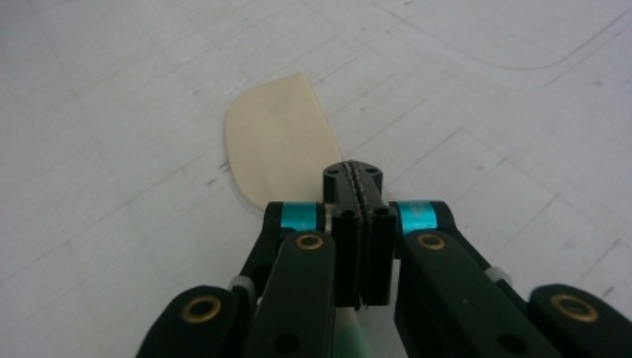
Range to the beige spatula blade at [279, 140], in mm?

131 mm.

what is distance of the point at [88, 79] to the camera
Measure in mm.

166 mm.

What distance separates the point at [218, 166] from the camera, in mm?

128 mm.

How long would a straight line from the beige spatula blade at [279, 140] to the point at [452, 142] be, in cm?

6.7 cm.

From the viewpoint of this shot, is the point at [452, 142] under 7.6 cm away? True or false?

False.

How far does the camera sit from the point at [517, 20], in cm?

15.3 cm.

